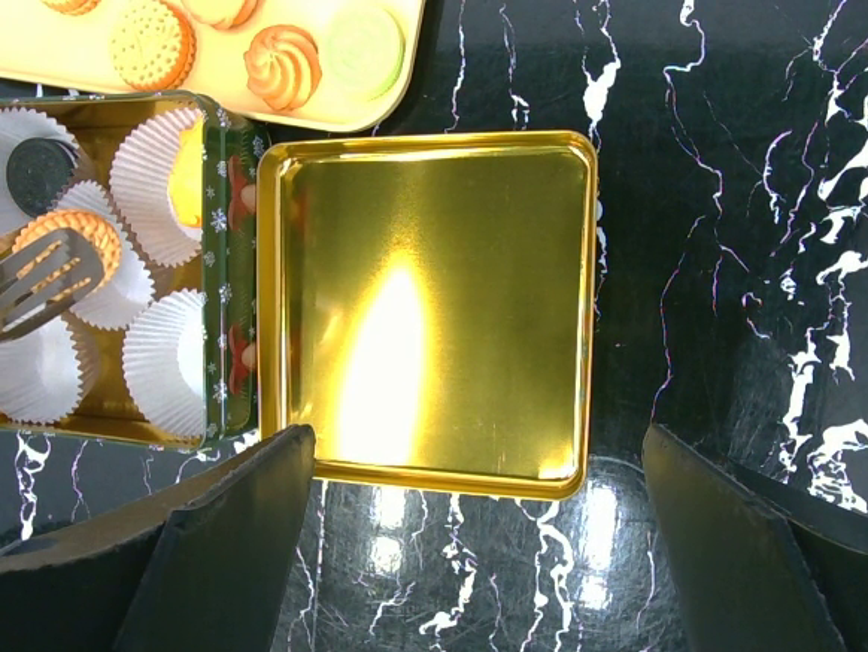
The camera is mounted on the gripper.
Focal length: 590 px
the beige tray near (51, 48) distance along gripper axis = 27.4 cm
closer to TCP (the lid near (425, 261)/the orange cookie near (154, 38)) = the lid
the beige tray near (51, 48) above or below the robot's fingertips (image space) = above
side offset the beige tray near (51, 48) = 24.6 cm to the left
